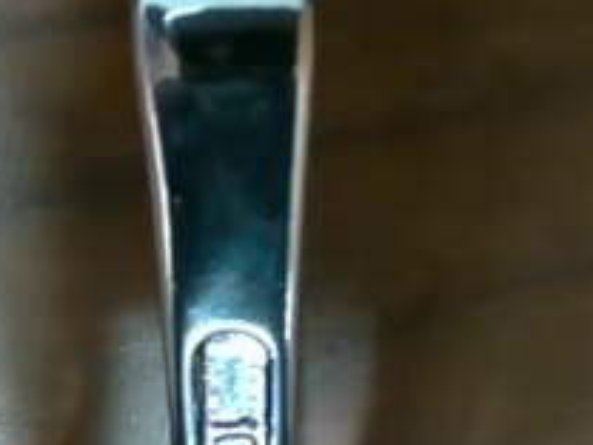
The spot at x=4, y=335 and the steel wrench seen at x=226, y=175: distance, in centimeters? 2.8 cm.
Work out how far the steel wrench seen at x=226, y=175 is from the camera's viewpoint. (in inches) 2.6 in.
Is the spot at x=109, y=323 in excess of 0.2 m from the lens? No.
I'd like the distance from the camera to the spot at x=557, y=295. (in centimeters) 8.4 cm.
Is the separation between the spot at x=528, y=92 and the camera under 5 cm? No.
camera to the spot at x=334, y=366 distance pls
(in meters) 0.085 m.
